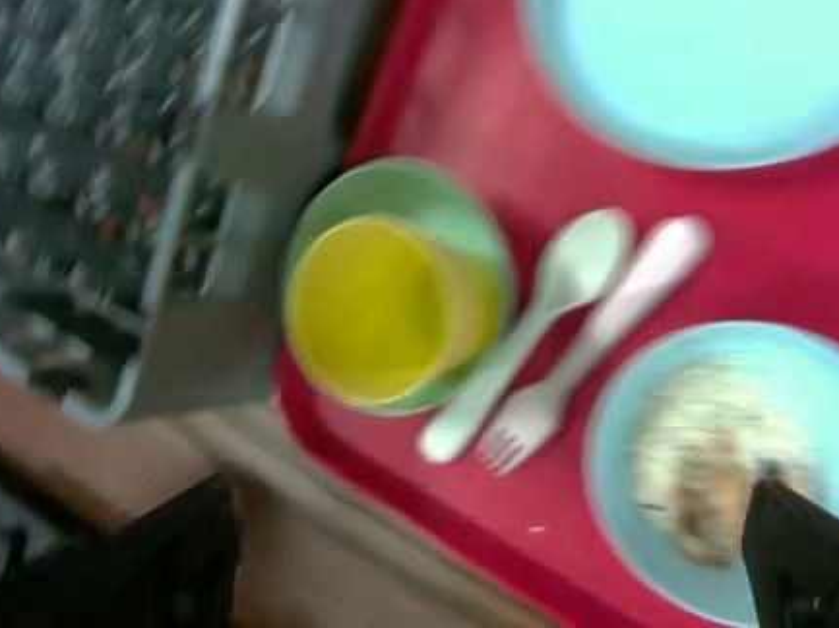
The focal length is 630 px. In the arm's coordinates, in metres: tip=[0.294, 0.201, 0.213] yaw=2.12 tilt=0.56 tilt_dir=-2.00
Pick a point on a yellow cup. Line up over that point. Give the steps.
Yellow cup: pixel (372, 309)
Going straight down, the gripper lands at: (635, 370)
Offset right in the image ≈ -0.113 m
Offset up in the image ≈ 0.024 m
Image right, in the arm's axes = (cos(yaw), sin(yaw)) = (cos(2.12), sin(2.12)) = (-0.522, 0.853)
Image up, in the arm's axes = (-sin(yaw), cos(yaw)) = (-0.853, -0.522)
Move = offset right × image right + offset up × image up = -0.113 × (-0.522, 0.853) + 0.024 × (-0.853, -0.522) = (0.039, -0.109) m
New position = tip + move = (0.294, 0.201) + (0.039, -0.109) = (0.333, 0.092) m
Distance to move = √(0.039² + (-0.109)²) = 0.116 m
Lined up before moving (within 0.02 m)? 0.116 ≥ 0.02, so no
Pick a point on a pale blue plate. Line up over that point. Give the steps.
Pale blue plate: pixel (760, 28)
Going straight down, the gripper lands at: (635, 370)
Offset right in the image ≈ 0.052 m
Offset up in the image ≈ 0.152 m
Image right, in the arm's axes = (cos(yaw), sin(yaw)) = (cos(2.12), sin(2.12)) = (-0.522, 0.853)
Image up, in the arm's axes = (-sin(yaw), cos(yaw)) = (-0.853, -0.522)
Move = offset right × image right + offset up × image up = 0.052 × (-0.522, 0.853) + 0.152 × (-0.853, -0.522) = (-0.157, -0.035) m
New position = tip + move = (0.294, 0.201) + (-0.157, -0.035) = (0.137, 0.166) m
Distance to move = √((-0.157)² + (-0.035)²) = 0.161 m
Lined up before moving (within 0.02 m)? 0.161 ≥ 0.02, so no
